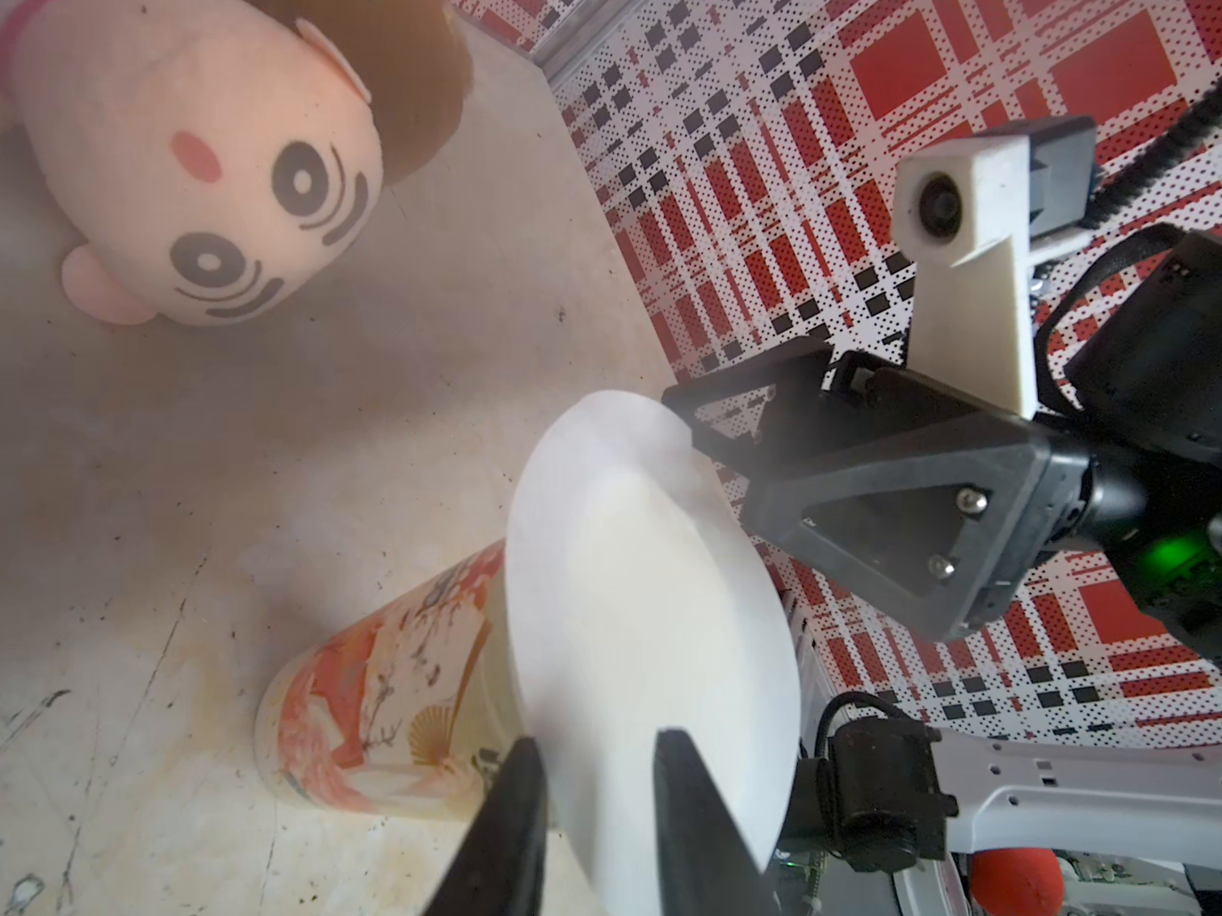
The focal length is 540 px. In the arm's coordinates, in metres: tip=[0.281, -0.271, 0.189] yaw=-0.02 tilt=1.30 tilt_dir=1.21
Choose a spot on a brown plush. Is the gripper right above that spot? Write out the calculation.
Brown plush: at (399, 39)
Spot straight below the gripper: (585, 763)
Gap right in the picture ≈ -0.074 m
Gap up in the picture ≈ 0.304 m
Picture right, in the arm's axes = (cos(yaw), sin(yaw)) = (cos(-0.02), sin(-0.02)) = (1.000, -0.020)
Picture up, in the arm's axes = (-sin(yaw), cos(yaw)) = (0.020, 1.000)
Move = gap right × picture right + gap up × picture up = -0.074 × (1.000, -0.020) + 0.304 × (0.020, 1.000) = (-0.068, 0.305) m
Target = tip + move = (0.281, -0.271) + (-0.068, 0.305) = (0.213, 0.034) m
Distance to move = √((-0.068)² + 0.305²) = 0.312 m
Lined up (within 0.02 m)? 0.312 ≥ 0.02, so no
